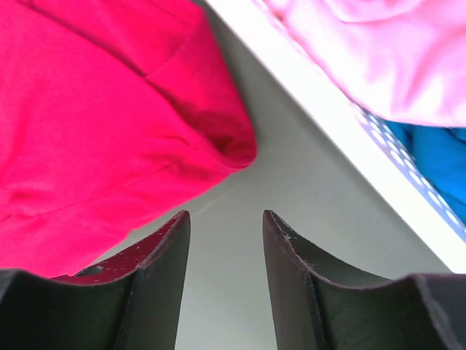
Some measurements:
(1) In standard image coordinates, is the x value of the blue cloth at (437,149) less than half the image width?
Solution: No.
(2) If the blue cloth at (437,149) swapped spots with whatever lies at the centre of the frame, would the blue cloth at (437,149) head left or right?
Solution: Left.
